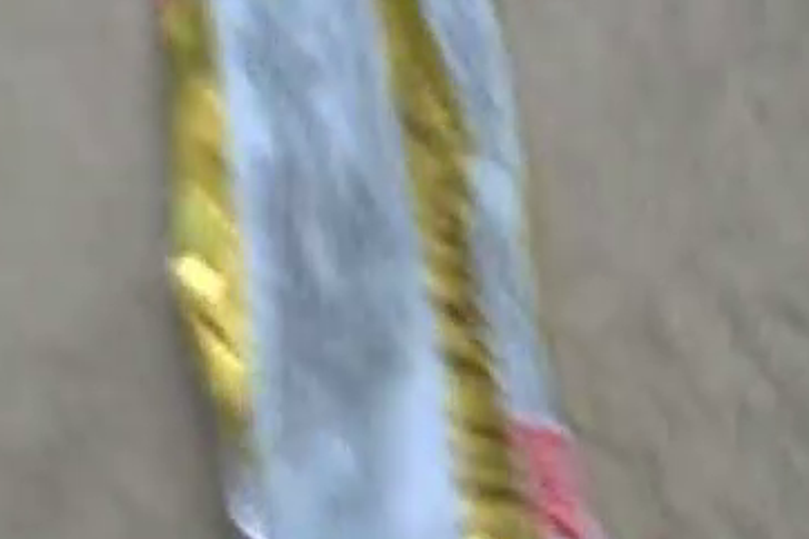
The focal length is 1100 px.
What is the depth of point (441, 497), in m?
0.16
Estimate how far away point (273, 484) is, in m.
0.17
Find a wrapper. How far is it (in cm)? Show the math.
Location: (389, 345)
Opposite edges: (192, 357), (533, 275)
Apparent span = √((533 − 192)² + (357 − 275)²) = 351 px
Actual span ≈ 5.9 cm
Distance = focal length × actual span ÷ apparent span = 1100 × 5.9 ÷ 351 = 18.5 cm
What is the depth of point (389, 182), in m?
0.19
